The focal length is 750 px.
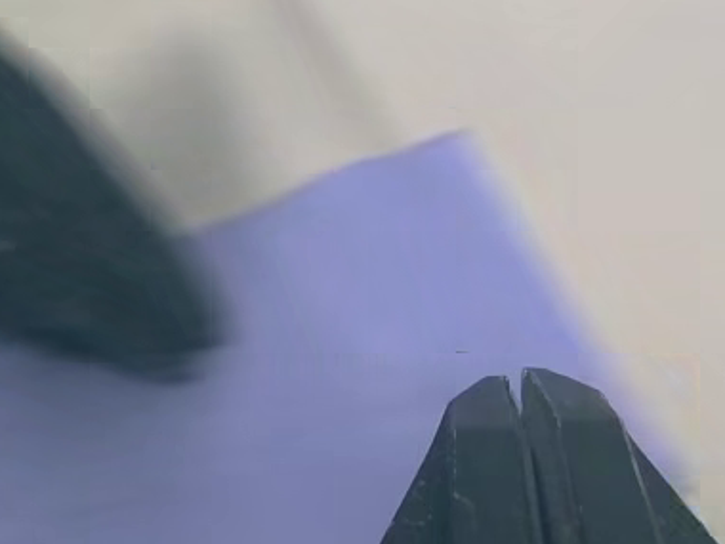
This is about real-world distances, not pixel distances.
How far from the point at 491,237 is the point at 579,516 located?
6.4cm

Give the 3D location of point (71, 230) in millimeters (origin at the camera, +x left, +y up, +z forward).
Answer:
(36, 5, 98)

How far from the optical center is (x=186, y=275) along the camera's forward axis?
106 mm

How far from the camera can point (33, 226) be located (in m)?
0.096

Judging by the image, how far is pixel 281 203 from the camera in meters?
0.127

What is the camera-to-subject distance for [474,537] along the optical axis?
62mm

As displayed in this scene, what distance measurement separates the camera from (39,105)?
4.03 inches

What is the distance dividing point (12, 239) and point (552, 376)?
6.6cm

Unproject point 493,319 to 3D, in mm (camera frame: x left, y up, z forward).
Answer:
(-20, -7, 110)

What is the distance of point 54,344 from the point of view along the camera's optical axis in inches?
3.94

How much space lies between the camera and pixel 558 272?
116 millimetres

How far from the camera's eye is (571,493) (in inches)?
2.51

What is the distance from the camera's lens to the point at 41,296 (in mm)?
95

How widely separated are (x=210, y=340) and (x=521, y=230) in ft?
0.173

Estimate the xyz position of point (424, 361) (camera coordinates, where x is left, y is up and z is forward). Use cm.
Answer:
(-0.9, -1.3, 10.7)
